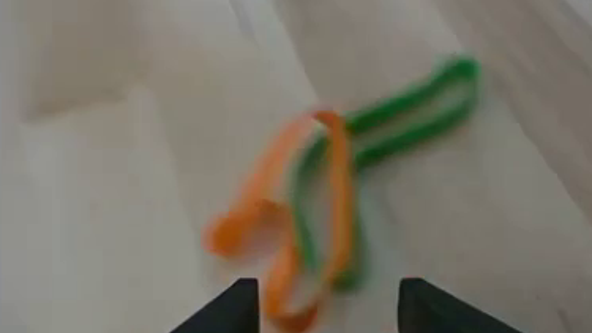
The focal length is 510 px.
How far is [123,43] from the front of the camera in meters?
0.177

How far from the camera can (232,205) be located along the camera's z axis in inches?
5.45

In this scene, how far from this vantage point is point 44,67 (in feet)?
0.584

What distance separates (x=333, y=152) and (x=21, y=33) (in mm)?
132

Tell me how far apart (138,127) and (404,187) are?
0.271 ft

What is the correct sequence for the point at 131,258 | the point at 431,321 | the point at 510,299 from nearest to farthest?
1. the point at 431,321
2. the point at 510,299
3. the point at 131,258

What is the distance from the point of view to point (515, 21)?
15.4 cm

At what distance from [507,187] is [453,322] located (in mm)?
58

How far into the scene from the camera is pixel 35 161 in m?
0.158

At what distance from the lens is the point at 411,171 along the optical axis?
135 mm

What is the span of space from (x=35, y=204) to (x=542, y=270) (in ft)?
0.456

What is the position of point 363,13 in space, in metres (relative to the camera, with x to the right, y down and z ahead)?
(0.021, -0.048, 0.166)

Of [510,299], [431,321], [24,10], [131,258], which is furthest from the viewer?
[24,10]

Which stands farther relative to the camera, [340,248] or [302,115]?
[302,115]

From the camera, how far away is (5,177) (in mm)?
157

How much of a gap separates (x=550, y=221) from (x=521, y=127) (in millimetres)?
27

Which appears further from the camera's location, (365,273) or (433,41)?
(433,41)

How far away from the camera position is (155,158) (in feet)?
0.494

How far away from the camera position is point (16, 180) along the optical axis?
155 mm

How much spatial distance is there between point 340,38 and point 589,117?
0.073 metres

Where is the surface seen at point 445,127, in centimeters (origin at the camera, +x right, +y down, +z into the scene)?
(4.0, -1.0, 14.0)

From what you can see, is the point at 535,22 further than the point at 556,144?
Yes

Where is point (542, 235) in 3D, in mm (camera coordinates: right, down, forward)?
(58, 17, 121)
